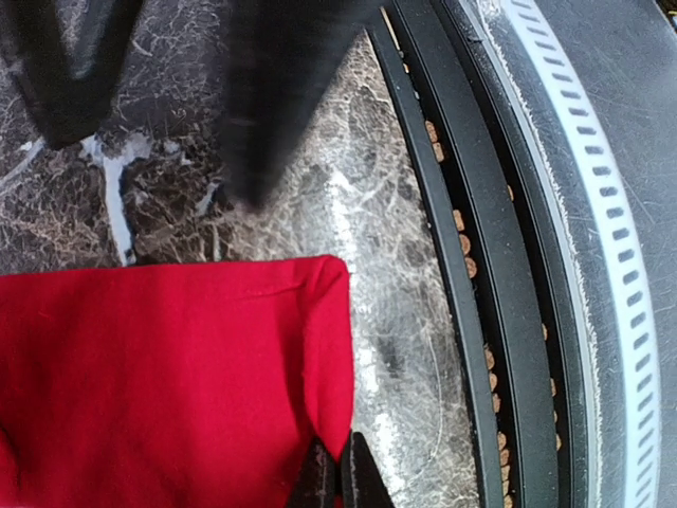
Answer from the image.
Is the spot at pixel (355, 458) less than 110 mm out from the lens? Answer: Yes
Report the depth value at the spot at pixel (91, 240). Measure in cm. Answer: Approximately 9.4 cm
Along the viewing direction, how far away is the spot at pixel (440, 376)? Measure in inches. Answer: Approximately 4.3 in
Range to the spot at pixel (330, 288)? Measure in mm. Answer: Approximately 99 mm
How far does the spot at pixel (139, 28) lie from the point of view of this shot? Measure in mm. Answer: Approximately 110 mm
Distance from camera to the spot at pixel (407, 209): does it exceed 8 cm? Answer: Yes
